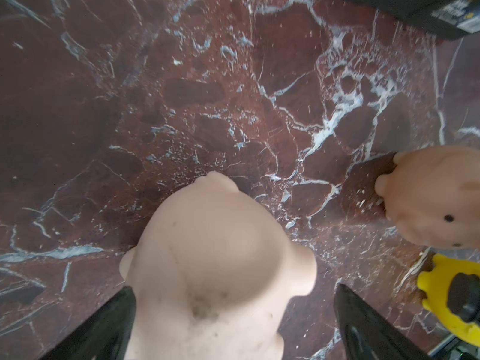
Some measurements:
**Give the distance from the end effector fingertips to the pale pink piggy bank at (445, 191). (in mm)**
245

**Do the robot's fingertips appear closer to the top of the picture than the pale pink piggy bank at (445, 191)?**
no

